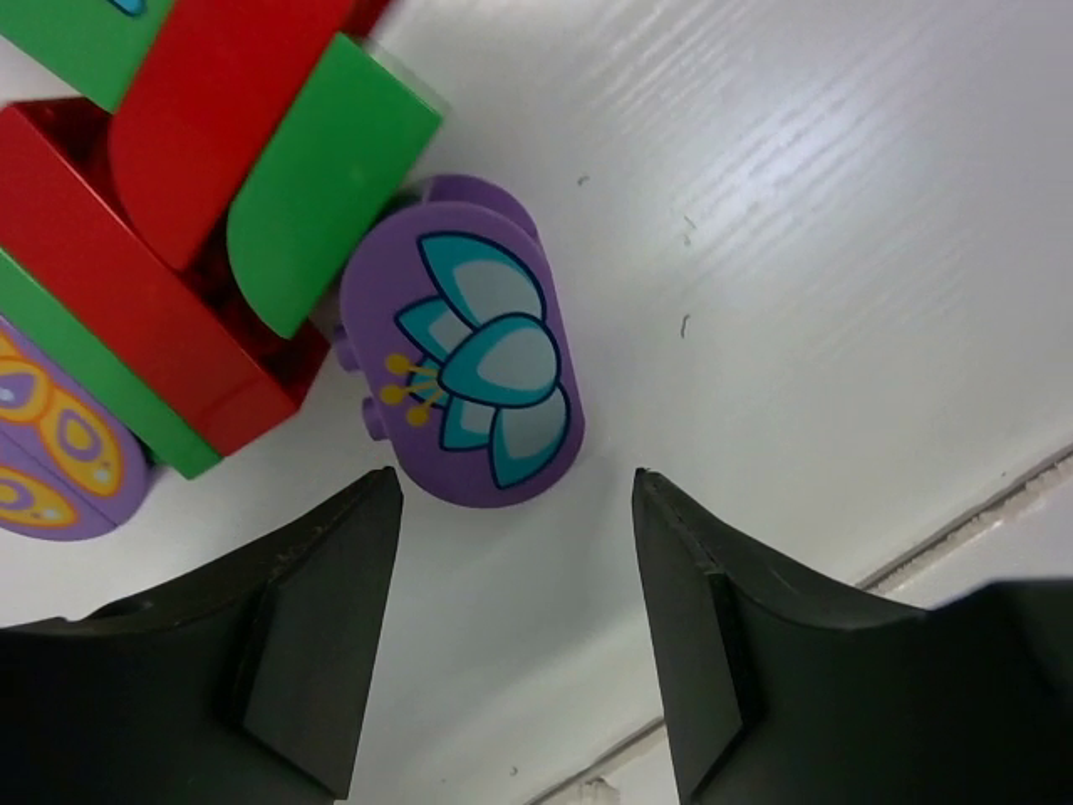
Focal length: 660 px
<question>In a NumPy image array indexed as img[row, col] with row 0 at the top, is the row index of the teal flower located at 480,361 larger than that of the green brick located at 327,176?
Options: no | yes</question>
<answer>yes</answer>
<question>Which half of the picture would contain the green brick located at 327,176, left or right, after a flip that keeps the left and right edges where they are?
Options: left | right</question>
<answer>left</answer>
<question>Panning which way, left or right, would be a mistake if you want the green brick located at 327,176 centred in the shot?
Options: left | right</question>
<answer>right</answer>
